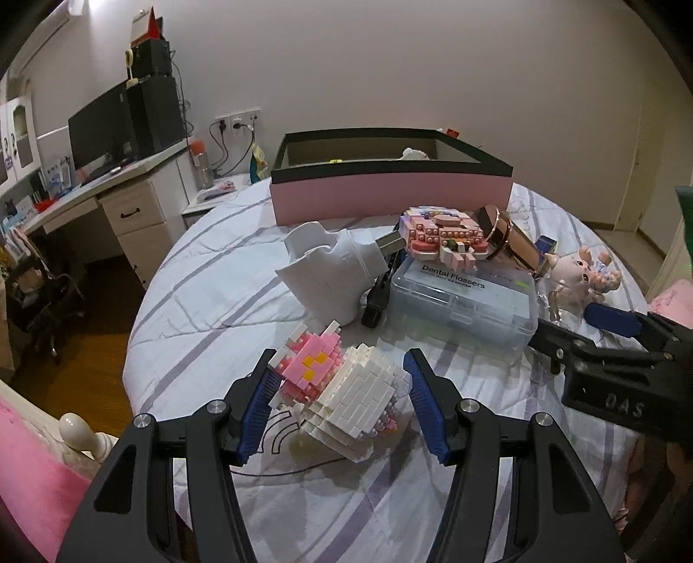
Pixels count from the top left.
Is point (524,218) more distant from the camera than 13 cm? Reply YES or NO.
YES
